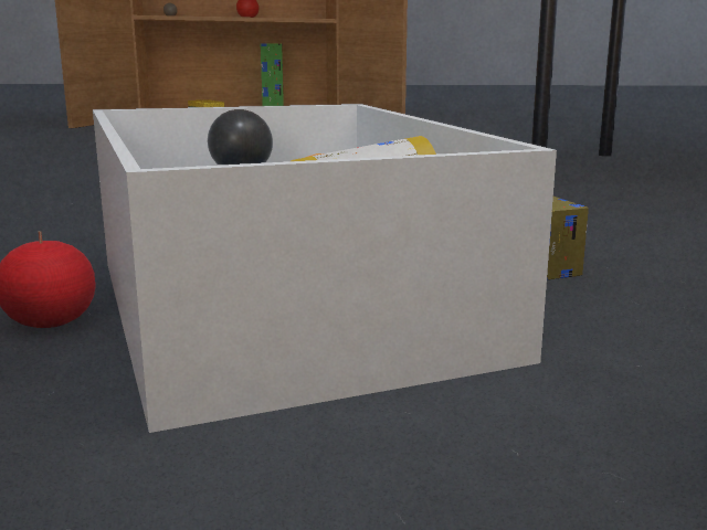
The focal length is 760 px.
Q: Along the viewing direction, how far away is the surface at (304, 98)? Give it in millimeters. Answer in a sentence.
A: The depth at the surface at (304, 98) is 2650 millimeters.
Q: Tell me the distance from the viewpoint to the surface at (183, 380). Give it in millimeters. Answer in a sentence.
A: The z-distance from the camera to the surface at (183, 380) is 500 millimeters.
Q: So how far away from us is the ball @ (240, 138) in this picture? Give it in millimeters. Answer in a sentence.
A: From the viewpoint of this photo, the ball @ (240, 138) is 767 millimeters away.
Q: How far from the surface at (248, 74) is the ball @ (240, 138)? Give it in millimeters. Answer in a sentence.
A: Measured point to point, the ball @ (240, 138) and the surface at (248, 74) are 1920 millimeters apart.
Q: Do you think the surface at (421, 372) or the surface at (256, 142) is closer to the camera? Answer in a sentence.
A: The nearer to the camera, of the surface at (421, 372) and the surface at (256, 142), is the surface at (421, 372).
